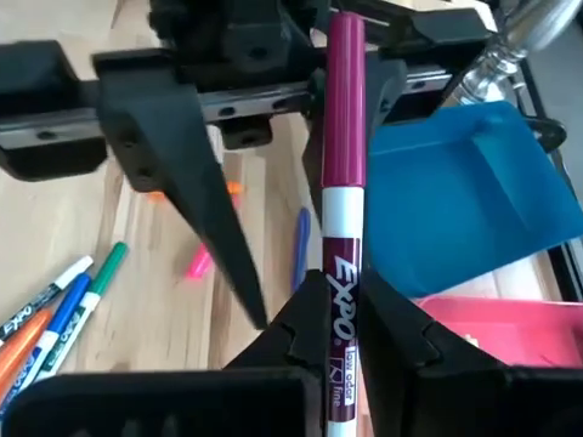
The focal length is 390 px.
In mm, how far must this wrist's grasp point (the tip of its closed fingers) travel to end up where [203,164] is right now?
56

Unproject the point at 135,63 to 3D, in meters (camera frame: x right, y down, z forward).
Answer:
(-0.049, -0.049, 0.124)

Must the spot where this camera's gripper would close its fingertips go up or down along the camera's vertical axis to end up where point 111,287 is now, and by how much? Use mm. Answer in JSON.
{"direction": "down", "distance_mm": 37}

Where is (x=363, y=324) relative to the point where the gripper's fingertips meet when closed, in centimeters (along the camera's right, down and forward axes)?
(0.1, 0.5, -2.3)

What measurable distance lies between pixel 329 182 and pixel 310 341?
48 millimetres

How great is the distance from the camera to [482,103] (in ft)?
1.520

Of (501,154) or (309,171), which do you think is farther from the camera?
(501,154)

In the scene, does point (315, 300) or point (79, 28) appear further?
point (79, 28)

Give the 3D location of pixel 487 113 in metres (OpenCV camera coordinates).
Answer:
(0.247, -0.132, 0.483)

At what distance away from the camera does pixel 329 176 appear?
0.103 metres

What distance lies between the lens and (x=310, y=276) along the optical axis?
10.1cm

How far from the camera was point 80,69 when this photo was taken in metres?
0.402

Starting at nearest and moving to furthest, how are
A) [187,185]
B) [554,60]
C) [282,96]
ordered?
[187,185] → [282,96] → [554,60]

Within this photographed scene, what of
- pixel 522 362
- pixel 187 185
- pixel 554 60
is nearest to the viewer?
pixel 187 185

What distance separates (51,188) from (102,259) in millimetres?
78

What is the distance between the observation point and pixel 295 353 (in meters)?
0.063

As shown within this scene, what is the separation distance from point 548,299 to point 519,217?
10.5 cm

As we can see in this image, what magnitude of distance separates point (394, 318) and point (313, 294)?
0.065 feet

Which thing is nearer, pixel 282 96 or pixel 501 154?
pixel 282 96

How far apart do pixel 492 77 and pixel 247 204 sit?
14.37 inches

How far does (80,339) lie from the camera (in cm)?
30.3

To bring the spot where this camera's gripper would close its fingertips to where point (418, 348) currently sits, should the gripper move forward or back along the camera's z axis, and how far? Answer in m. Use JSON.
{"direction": "back", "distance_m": 0.045}

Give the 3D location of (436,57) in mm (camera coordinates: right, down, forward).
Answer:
(58, -65, 155)

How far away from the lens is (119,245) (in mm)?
330

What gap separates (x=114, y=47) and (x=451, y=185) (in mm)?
415

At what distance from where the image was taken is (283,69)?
0.143 metres

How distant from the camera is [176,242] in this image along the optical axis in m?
0.355
